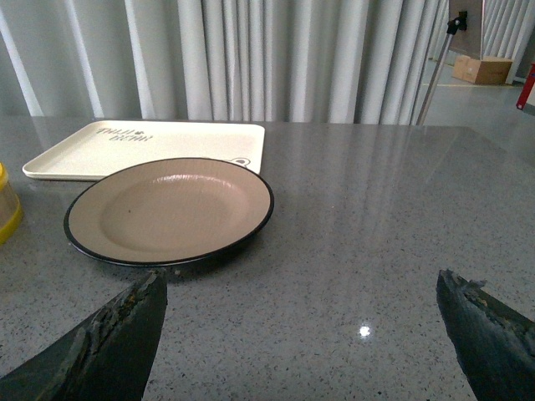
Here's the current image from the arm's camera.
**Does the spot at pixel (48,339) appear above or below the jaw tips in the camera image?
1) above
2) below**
2

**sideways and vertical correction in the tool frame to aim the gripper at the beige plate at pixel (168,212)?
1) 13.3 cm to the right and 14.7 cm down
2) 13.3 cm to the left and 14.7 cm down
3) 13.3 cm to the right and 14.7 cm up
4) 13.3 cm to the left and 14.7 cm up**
2

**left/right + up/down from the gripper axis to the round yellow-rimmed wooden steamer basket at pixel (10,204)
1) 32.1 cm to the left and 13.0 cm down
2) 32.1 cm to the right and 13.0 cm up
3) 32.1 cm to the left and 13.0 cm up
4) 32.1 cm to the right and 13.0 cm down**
1

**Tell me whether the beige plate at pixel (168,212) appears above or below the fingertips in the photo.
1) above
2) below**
1

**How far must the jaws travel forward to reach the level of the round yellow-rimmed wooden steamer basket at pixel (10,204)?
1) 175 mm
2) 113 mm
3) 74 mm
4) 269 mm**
4

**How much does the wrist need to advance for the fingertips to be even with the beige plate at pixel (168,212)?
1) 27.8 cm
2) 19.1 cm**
1

